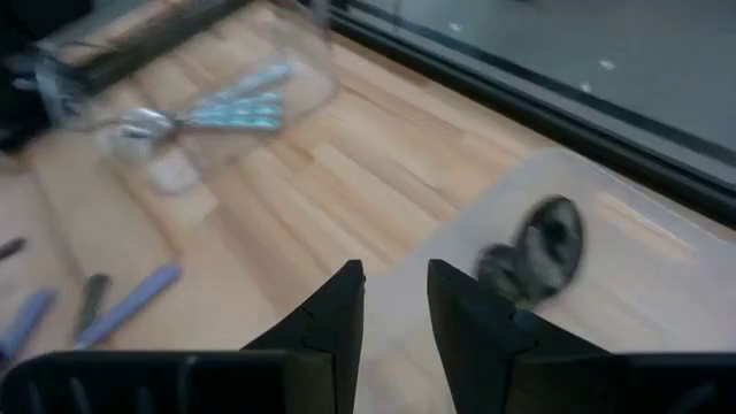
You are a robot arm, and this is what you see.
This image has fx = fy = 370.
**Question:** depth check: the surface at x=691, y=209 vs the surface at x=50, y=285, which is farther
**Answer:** surface at x=50, y=285

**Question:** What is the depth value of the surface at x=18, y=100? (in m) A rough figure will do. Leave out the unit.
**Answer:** 0.46

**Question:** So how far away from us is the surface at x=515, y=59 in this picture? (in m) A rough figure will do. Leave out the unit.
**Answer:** 0.40

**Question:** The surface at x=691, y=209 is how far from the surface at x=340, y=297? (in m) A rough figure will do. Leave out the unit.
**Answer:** 0.32

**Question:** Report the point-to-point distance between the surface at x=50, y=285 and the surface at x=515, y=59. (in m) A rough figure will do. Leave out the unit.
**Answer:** 0.52

